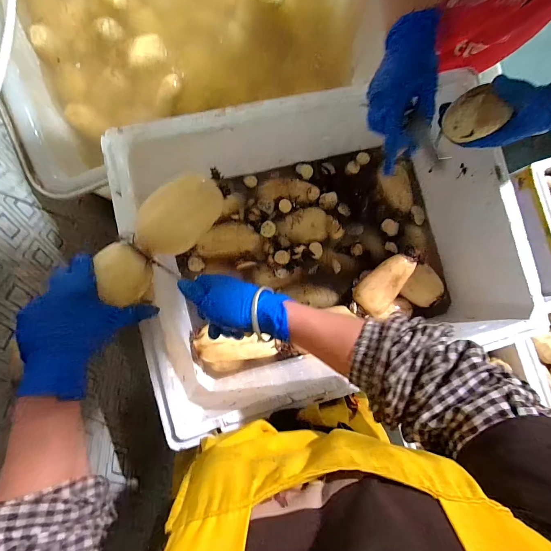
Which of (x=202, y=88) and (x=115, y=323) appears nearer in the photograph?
(x=115, y=323)

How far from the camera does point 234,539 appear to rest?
16.8 cm

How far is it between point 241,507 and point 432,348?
0.628 ft

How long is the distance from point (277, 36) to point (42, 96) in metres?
0.561

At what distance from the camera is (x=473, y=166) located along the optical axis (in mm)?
516

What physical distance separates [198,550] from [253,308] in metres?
0.205

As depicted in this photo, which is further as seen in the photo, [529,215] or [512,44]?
[529,215]

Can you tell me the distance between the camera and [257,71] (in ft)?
2.598

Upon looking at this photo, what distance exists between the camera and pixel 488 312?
21.98 inches

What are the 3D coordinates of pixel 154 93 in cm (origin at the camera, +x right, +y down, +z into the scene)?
(-28.3, -42.8, 71.7)

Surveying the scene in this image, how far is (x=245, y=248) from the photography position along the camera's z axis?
0.624 meters

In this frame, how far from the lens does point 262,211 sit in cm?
63.5

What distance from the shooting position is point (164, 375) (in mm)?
409

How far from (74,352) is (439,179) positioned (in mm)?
653

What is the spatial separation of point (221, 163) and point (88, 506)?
46.6cm

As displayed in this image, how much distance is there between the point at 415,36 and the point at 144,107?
2.013 feet

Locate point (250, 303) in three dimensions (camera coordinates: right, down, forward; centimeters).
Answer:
(-2.8, 3.0, 34.3)

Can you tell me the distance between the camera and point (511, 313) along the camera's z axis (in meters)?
0.508

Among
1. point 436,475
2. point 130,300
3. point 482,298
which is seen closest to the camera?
point 436,475

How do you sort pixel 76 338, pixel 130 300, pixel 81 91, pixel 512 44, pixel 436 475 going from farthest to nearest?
pixel 81 91
pixel 512 44
pixel 130 300
pixel 76 338
pixel 436 475

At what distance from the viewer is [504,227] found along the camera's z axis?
0.487 m

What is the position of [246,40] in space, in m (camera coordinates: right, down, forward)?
(-0.073, -0.597, 0.770)
